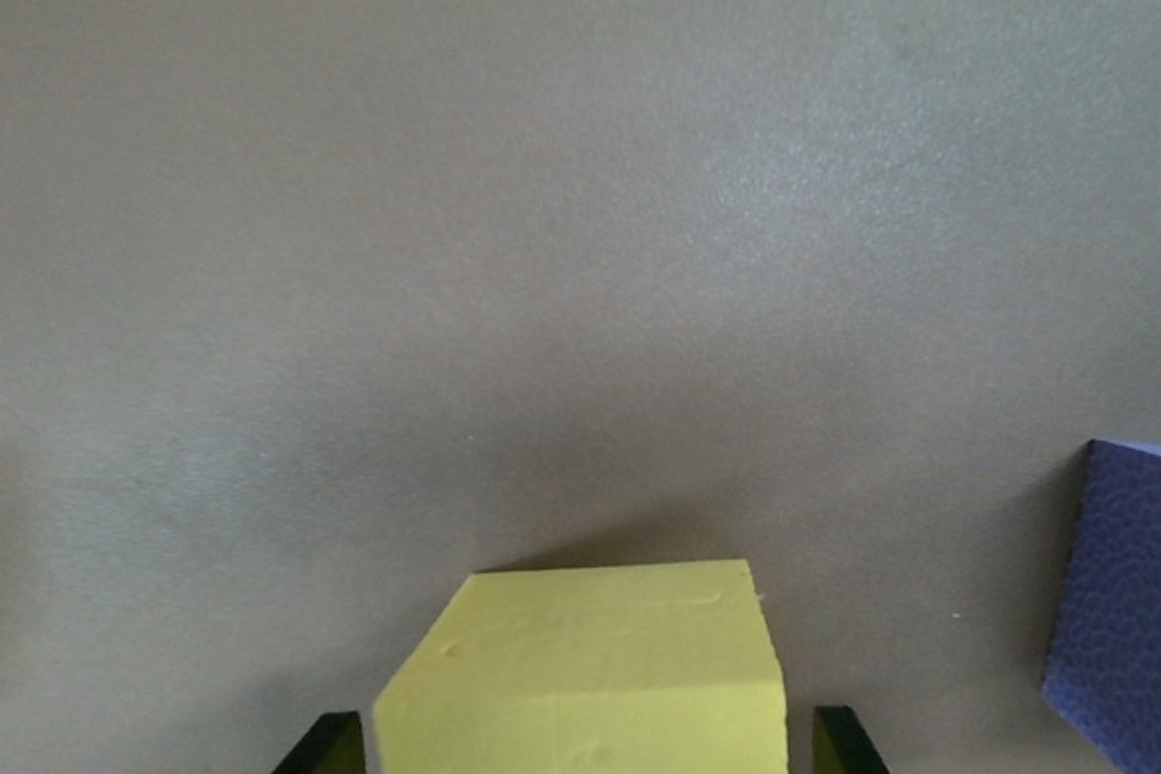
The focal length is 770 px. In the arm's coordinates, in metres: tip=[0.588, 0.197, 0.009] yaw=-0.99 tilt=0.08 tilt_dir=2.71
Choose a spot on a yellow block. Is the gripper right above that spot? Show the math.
Yellow block: at (586, 761)
Spot straight below the gripper: (589, 723)
Offset right in the picture ≈ 0.006 m
Offset up in the picture ≈ 0.021 m (measured in the arm's xy plane; from this camera angle, the point appears below the landing spot)
Picture right, in the arm's axes = (cos(yaw), sin(yaw)) = (cos(-0.99), sin(-0.99)) = (0.549, -0.836)
Picture up, in the arm's axes = (-sin(yaw), cos(yaw)) = (0.836, 0.549)
Move = offset right × picture right + offset up × picture up = 0.006 × (0.549, -0.836) + 0.021 × (0.836, 0.549) = (0.021, 0.007) m
Target = tip + move = (0.588, 0.197) + (0.021, 0.007) = (0.609, 0.204) m
Length of the move = √(0.021² + 0.007²) = 0.022 m
Lined up (within 0.02 m)? 0.022 ≥ 0.02, so no
